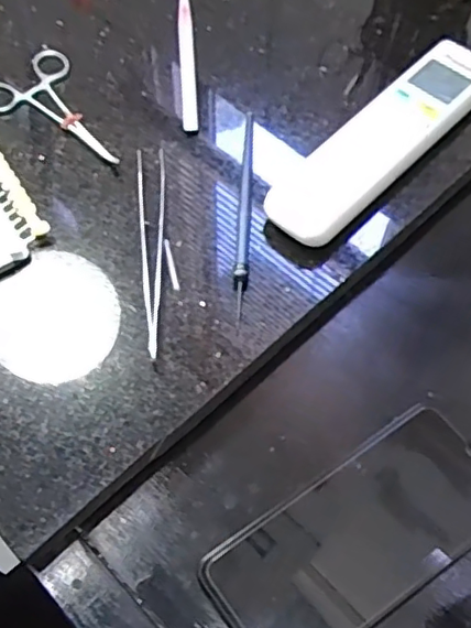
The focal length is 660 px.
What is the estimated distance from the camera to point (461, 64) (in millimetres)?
464

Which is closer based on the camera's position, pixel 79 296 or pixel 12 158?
pixel 12 158

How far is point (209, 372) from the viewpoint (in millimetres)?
368

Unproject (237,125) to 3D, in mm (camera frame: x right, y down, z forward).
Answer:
(0, -124, 463)

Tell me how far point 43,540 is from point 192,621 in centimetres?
8.8

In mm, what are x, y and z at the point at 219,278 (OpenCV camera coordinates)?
(-10, -20, 400)

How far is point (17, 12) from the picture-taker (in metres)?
0.52

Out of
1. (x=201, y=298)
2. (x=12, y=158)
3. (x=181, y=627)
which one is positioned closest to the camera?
(x=181, y=627)

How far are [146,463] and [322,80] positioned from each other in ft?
0.96

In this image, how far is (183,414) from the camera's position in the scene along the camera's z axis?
0.36 meters

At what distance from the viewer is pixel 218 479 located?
14.15 inches

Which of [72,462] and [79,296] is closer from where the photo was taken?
[72,462]

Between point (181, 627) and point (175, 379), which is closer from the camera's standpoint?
point (181, 627)

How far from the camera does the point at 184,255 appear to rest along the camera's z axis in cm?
40.9

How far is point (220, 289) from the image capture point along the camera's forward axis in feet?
1.30

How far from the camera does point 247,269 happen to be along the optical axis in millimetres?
402

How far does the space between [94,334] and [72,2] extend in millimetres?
326

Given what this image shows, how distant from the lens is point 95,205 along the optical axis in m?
0.43

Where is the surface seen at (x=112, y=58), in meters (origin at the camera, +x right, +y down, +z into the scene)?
(-0.089, -0.181, 0.495)

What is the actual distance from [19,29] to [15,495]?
35.6 centimetres

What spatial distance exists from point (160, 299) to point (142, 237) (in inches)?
1.76

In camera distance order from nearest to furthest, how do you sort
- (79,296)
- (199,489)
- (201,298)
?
(199,489) → (201,298) → (79,296)

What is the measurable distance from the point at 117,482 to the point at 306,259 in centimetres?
17.5
